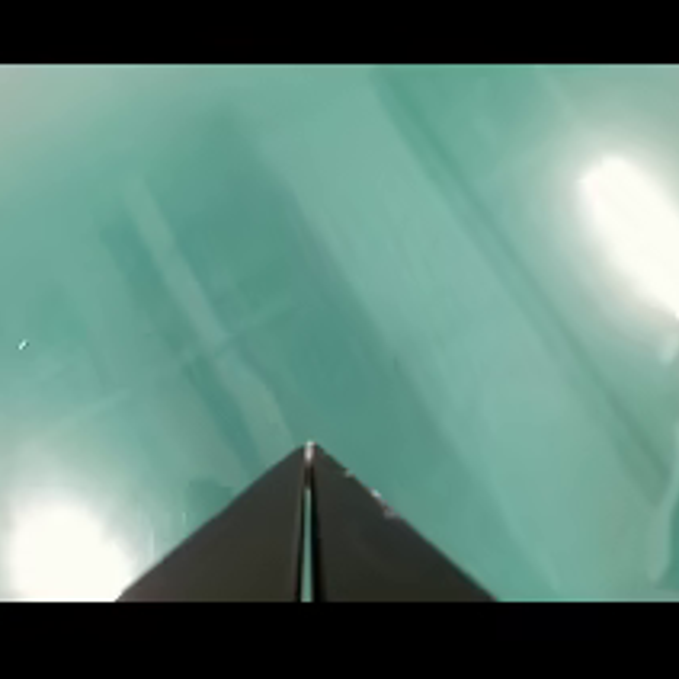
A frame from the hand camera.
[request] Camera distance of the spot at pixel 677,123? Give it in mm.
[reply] ~574 millimetres.
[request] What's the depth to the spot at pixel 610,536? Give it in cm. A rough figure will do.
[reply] ~48 centimetres.
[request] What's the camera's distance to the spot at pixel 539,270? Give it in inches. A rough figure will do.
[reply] ~21 inches.
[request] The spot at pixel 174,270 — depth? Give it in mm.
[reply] ~489 millimetres.
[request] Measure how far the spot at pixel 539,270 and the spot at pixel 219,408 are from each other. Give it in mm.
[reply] ~234 millimetres.
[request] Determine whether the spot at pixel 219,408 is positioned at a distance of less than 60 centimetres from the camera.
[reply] Yes.
